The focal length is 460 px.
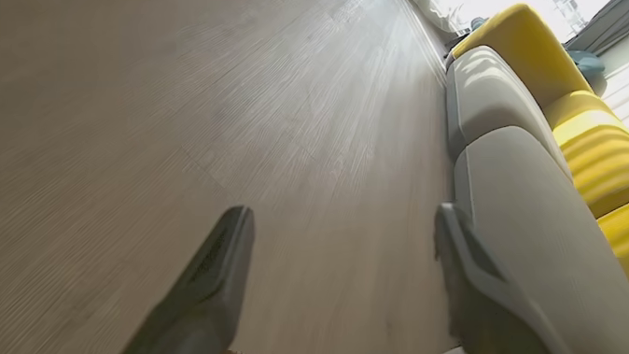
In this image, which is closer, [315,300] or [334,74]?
[315,300]

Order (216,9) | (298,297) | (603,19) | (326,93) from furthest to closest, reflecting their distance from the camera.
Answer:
(603,19)
(326,93)
(216,9)
(298,297)

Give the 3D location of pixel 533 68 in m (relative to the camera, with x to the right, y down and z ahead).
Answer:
(1.391, -0.692, 2.778)

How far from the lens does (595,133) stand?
2.22 meters

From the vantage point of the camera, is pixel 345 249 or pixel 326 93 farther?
pixel 326 93

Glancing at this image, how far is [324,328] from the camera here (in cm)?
82.4

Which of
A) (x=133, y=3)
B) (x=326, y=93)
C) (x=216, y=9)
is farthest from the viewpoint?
(x=326, y=93)

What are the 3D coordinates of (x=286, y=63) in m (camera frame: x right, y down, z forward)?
(-0.082, -0.324, 1.314)

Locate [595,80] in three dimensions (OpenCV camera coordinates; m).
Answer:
(2.083, -0.714, 3.181)

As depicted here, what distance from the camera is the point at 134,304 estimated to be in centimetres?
60.4

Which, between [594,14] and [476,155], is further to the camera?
[594,14]

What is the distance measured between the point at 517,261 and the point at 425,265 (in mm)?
243

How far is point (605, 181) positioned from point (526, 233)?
1038mm

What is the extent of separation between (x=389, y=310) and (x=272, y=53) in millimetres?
760

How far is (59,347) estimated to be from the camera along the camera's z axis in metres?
0.52

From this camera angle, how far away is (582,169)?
2.07 meters

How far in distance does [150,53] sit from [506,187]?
1078 millimetres

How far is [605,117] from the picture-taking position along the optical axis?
2300mm

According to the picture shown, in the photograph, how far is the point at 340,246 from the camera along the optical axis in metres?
1.01

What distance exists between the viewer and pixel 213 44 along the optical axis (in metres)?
1.09

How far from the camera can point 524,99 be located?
2085 millimetres

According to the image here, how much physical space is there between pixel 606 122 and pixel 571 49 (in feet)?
5.62

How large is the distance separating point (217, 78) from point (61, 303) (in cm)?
60.9
